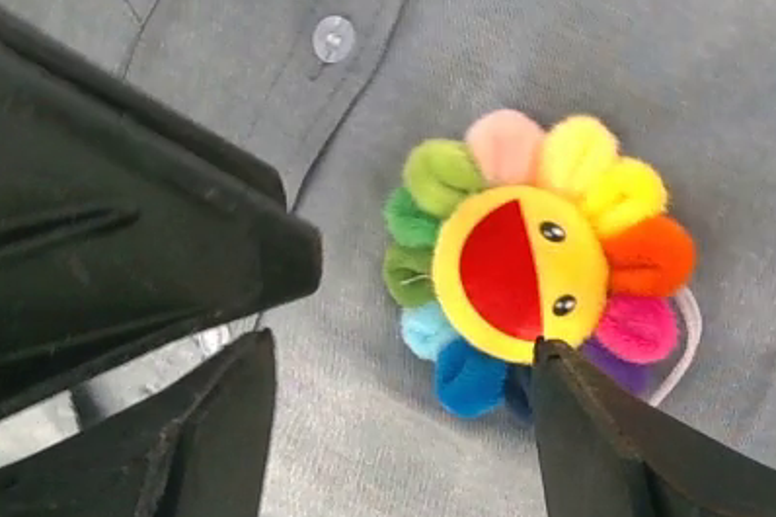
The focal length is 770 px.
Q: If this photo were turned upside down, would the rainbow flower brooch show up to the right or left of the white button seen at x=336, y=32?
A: left
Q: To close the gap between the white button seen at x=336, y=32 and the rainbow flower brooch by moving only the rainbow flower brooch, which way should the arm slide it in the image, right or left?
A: left
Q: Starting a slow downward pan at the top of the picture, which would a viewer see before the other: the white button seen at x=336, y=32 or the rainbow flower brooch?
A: the white button
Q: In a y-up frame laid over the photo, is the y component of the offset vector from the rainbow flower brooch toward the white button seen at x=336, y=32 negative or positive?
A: positive
